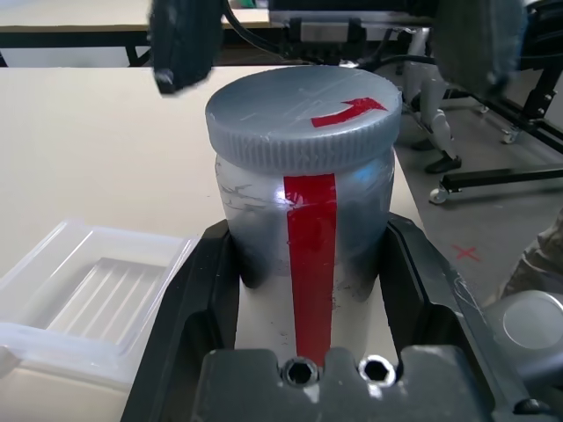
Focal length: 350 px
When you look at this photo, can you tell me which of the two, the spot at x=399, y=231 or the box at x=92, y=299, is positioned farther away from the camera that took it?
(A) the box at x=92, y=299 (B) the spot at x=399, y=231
(A)
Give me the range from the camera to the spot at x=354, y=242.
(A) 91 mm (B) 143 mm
(A)
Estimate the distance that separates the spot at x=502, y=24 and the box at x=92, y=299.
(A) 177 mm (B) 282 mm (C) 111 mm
(B)
